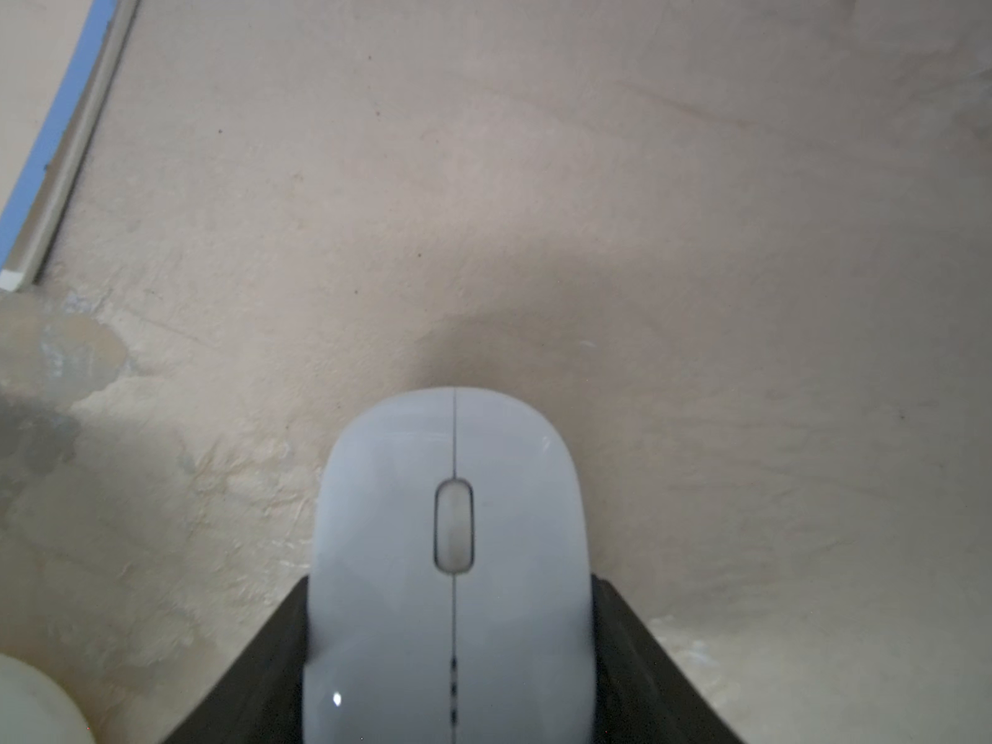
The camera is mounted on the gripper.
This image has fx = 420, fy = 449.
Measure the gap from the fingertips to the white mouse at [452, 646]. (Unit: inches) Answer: Around 0.8 in, I'd say.
